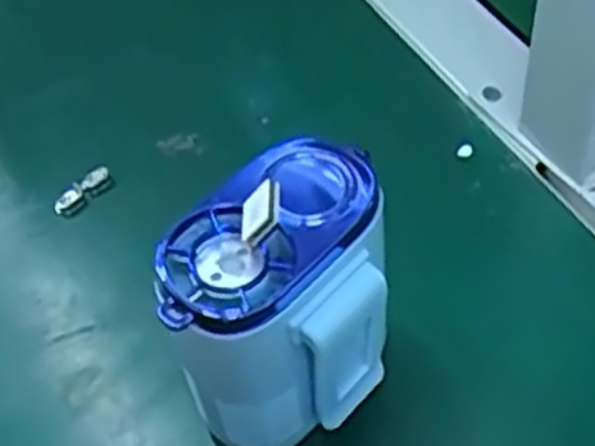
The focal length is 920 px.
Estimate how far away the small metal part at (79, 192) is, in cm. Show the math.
Opposite edges: (55, 214), (110, 171)
Real size ≈ 2.7 cm
Size in the image = √((110 − 55)² + (214 − 171)²) = 70 px
Depth = focal length × real size / size in the image = 920 × 2.7 / 70 = 35.5 cm
